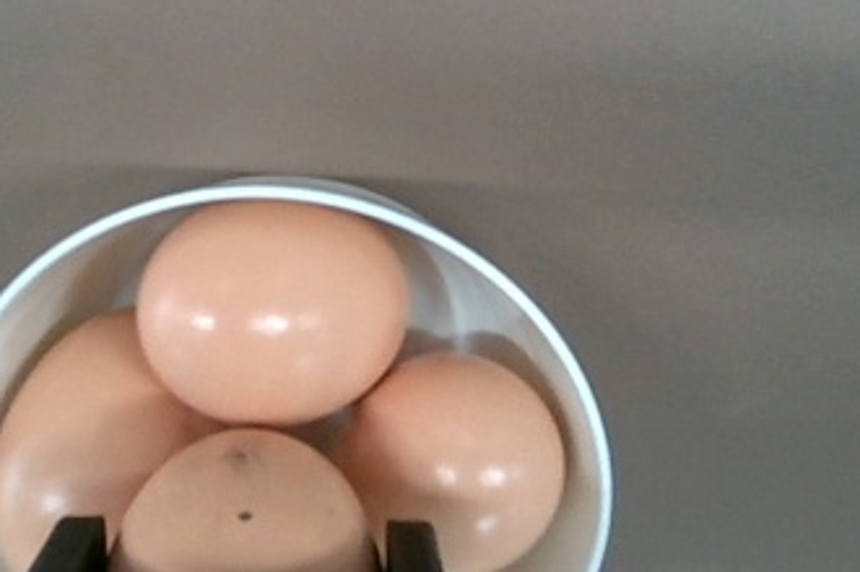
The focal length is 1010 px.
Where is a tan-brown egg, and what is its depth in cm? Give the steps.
Position in the image: (450, 445)
Endpoints: (361, 401), (551, 519)
Size in the image = sqrt((551 - 361)**2 + (519 - 401)**2) = 224 px
Real size ~ 3.9 cm
Distance = focal length * real size / size in the image = 1010 * 3.9 / 224 = 17.6 cm
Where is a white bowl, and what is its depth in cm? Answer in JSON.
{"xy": [468, 308], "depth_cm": 18.8}
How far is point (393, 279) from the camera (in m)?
0.175
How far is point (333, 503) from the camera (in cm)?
14.9
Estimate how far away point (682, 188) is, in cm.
20.1
